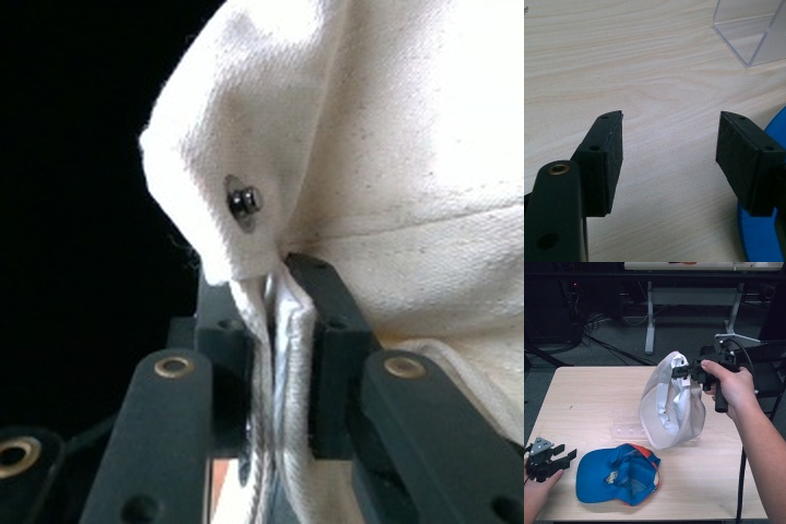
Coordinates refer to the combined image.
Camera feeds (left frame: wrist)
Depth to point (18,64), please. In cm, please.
99 centimeters
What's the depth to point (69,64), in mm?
1049 millimeters
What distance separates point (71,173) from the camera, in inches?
42 inches
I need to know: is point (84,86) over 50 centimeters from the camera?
yep
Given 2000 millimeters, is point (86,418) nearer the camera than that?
yep
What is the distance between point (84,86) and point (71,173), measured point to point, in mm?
206 millimeters
